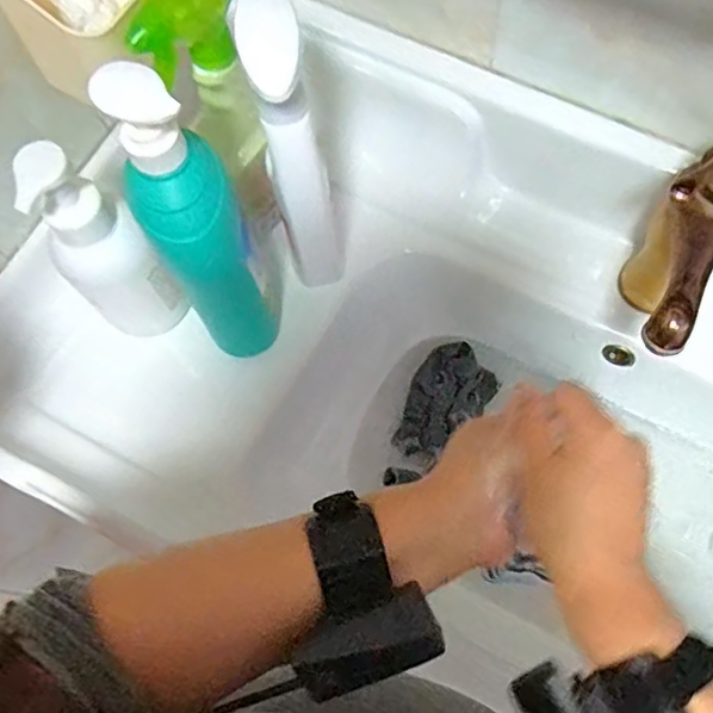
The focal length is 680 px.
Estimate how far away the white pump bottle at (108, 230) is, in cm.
51.7
